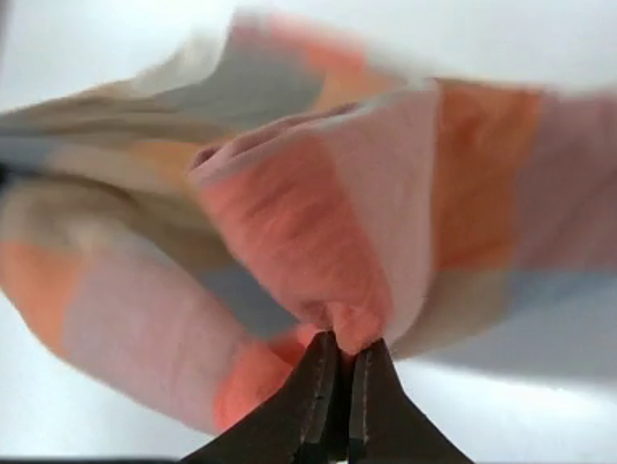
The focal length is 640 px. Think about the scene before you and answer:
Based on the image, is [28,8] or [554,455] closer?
[554,455]

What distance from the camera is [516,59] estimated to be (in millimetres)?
385

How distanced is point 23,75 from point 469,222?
21.93 inches

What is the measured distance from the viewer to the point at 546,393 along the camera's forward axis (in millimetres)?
341

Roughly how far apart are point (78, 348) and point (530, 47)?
30.3 cm

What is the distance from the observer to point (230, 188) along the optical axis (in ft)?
0.438

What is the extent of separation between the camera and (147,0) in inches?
24.02

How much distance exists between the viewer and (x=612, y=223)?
0.327 meters

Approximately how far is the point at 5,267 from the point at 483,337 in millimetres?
260

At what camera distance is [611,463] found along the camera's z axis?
0.316 metres

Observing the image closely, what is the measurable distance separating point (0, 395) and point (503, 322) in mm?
518

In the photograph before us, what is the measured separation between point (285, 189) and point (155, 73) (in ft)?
1.562

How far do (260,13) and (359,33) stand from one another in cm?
10.0

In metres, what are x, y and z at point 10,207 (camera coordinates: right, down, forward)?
(-0.150, -0.012, 0.337)

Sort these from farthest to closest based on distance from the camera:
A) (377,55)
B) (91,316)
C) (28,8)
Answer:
1. (28,8)
2. (377,55)
3. (91,316)

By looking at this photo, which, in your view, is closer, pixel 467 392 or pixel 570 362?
pixel 570 362

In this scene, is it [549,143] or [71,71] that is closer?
[549,143]

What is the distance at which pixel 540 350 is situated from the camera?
346 mm

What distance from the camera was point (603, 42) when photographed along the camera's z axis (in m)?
0.355

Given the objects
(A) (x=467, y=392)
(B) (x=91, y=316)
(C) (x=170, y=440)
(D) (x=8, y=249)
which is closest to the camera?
(B) (x=91, y=316)

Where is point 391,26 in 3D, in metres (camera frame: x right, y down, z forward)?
(0.058, -0.142, 0.442)

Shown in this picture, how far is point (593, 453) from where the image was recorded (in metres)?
0.321

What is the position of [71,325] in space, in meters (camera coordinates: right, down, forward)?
(-0.106, 0.043, 0.296)
